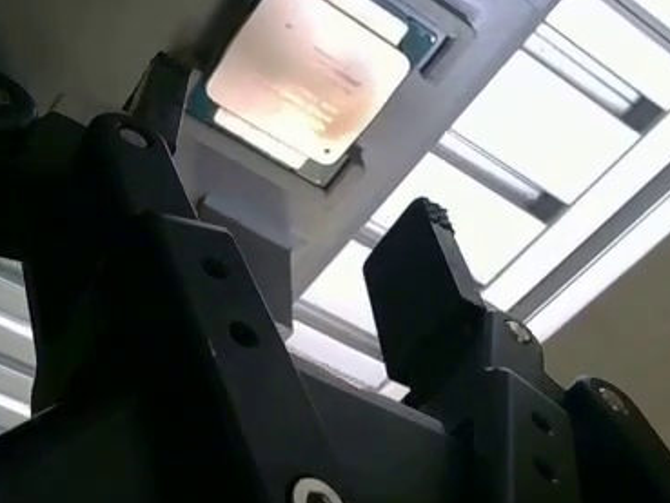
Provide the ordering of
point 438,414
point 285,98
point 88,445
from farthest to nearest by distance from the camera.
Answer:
point 285,98
point 438,414
point 88,445

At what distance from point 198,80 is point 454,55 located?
0.216 ft

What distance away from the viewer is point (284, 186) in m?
0.20

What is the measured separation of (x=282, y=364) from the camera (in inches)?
3.09

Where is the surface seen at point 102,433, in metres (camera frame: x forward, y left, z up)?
(0.070, 0.023, -0.018)

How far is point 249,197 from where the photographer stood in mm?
216

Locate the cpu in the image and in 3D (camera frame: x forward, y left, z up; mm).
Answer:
[307,77], at (179, 7, 44)

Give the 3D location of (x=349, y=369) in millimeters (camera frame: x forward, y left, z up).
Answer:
(276, -5, -44)

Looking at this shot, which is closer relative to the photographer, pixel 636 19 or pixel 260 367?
pixel 260 367

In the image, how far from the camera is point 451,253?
0.14m

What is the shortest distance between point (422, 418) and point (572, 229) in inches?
6.49

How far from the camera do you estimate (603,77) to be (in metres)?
0.21

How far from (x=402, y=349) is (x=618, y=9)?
12.2 cm

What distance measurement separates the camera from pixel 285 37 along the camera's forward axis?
0.17 metres

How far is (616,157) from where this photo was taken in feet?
0.75

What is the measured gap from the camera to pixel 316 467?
6.8cm

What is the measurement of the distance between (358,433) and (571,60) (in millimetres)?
157

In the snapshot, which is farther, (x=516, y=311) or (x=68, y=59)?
(x=516, y=311)
